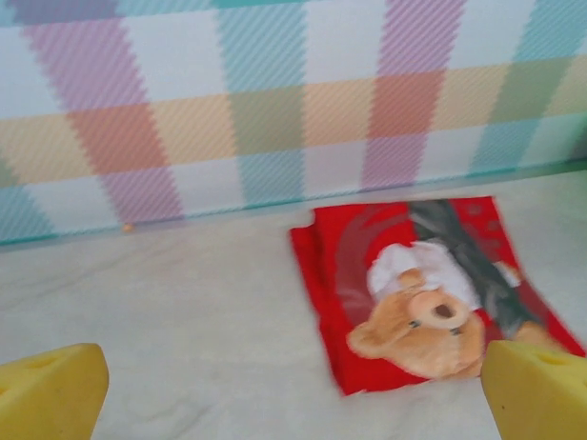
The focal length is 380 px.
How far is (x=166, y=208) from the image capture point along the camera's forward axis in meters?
0.518

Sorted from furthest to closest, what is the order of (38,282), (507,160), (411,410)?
(507,160) > (38,282) > (411,410)

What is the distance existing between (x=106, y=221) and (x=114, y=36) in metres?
0.254

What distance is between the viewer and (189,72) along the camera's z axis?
39.3 cm

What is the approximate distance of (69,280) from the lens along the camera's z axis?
44.8 centimetres

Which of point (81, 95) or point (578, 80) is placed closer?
point (81, 95)

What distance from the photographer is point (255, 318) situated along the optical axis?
41.2 centimetres

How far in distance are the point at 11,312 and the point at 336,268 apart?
0.374m

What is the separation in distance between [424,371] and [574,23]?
436 mm

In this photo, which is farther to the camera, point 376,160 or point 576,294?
point 376,160

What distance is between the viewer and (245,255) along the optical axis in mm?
472

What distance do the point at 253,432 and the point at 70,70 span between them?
39.2 cm

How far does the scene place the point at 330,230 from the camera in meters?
0.445

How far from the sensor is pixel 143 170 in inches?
18.43

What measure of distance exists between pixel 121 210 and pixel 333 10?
362mm

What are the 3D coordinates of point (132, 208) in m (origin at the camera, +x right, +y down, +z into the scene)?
(-0.219, -0.016, 0.506)

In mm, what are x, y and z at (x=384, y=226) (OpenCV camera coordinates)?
(110, 7, 453)

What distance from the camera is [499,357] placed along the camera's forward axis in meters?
0.086

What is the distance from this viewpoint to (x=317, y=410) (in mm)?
348

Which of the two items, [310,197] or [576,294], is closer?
[576,294]

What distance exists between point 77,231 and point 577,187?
723 millimetres

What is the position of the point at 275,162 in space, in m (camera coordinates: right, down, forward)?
(-0.023, -0.077, 0.499)

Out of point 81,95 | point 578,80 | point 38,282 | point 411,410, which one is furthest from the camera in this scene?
point 578,80
